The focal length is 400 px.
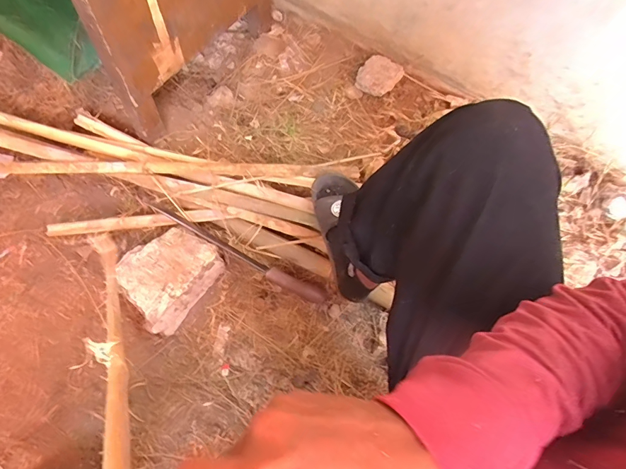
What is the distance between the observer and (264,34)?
116.0 centimetres

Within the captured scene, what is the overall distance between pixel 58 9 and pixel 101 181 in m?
0.40

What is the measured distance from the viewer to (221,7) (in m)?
0.92

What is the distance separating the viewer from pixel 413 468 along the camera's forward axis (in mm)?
194

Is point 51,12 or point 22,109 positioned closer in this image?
point 51,12

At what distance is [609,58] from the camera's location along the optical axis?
31.41 inches

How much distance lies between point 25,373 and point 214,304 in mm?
414

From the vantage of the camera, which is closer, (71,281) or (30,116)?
(71,281)

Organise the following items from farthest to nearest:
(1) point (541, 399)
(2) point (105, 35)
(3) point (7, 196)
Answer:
(3) point (7, 196) → (2) point (105, 35) → (1) point (541, 399)

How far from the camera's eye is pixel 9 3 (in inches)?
35.05

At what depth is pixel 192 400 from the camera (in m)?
0.76

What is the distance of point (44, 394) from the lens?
765mm

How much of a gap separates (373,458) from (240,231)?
69.7 cm

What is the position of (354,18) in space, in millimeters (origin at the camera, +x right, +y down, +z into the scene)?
(106, -576, 1072)

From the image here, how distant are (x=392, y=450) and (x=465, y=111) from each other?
1.046 feet

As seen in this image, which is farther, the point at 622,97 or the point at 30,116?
the point at 30,116

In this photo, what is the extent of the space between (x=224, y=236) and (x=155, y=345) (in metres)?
0.27

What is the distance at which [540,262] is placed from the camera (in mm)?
389

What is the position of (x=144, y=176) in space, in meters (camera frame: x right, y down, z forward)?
(-0.368, -0.126, 0.835)

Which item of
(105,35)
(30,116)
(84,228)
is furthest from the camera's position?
(30,116)

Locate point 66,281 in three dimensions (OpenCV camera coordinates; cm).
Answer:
(-55.1, 10.5, 83.8)

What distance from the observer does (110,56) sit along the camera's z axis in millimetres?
725

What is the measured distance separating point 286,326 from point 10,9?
38.55 inches
